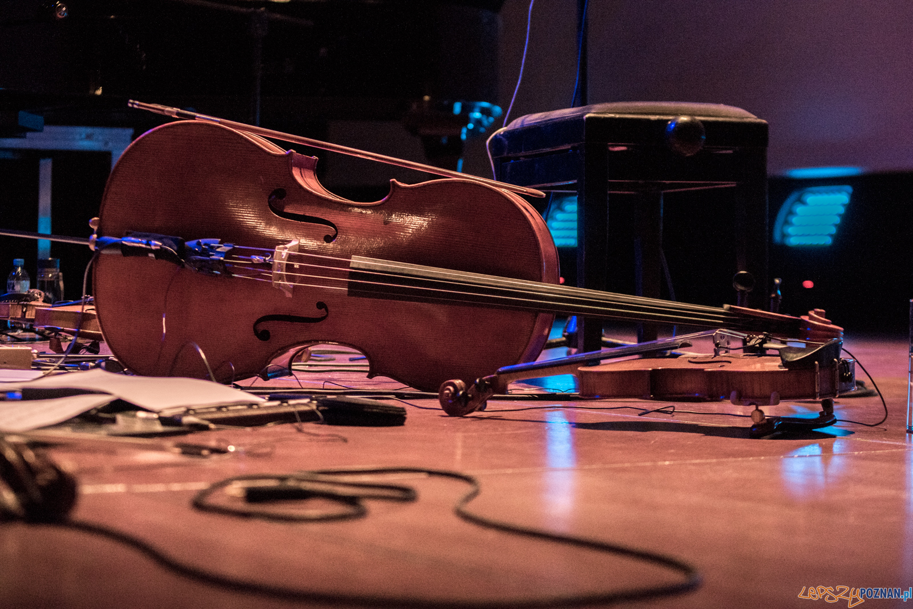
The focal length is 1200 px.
range to the black leather stool = 2.3m.
depth of the stool leg at [593, 236] = 2.2m.
distance camera to the spot at [813, 360] = 1.8m.
est. distance the spot at [302, 229] to the black leather stool at [643, 173] = 0.7m.
the spot at [445, 330] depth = 2.0m.
camera-to-spot at [302, 229] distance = 2.0m.
depth of the spot at [485, 259] = 2.0m.
